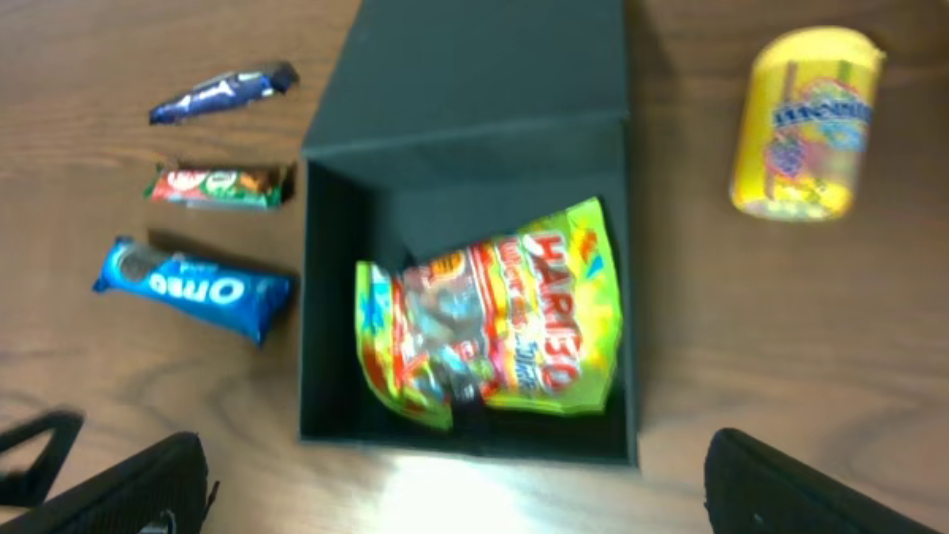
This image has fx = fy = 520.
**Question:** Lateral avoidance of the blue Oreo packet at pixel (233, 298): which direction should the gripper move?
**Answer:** Right

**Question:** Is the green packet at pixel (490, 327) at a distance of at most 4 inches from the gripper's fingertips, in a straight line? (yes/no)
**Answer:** No

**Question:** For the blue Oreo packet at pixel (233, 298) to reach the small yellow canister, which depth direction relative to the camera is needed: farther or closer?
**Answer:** Closer

